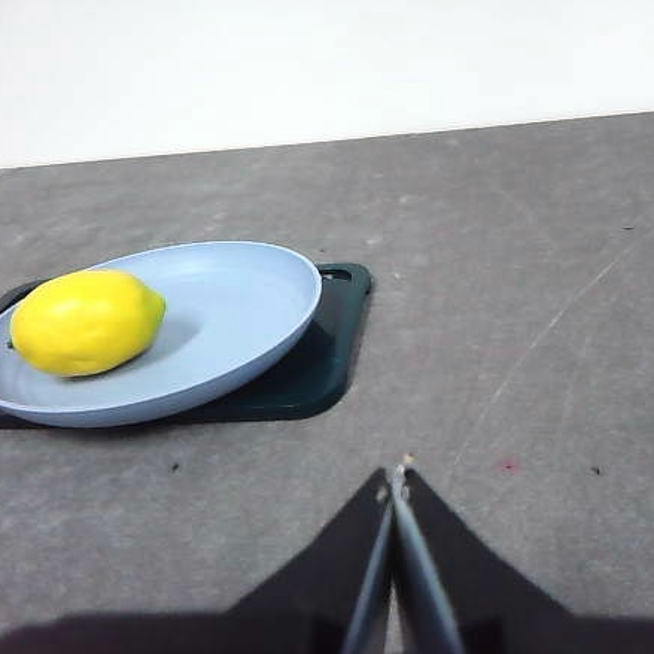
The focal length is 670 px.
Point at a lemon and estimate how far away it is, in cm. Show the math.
Location: (87, 321)
Edges: (87, 270), (87, 374)
Span in pixels = 374 - 270 = 104 px
Real span ≈ 5.8 cm
Distance from the camera = focal length × real span / span in pixels = 670 × 5.8 / 104 = 37.4 cm
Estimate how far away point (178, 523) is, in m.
0.30
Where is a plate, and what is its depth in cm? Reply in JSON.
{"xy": [242, 298], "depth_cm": 43.6}
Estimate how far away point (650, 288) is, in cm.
41.3
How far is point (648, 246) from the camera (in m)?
0.46
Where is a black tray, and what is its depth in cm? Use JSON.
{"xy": [309, 380], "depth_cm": 36.3}
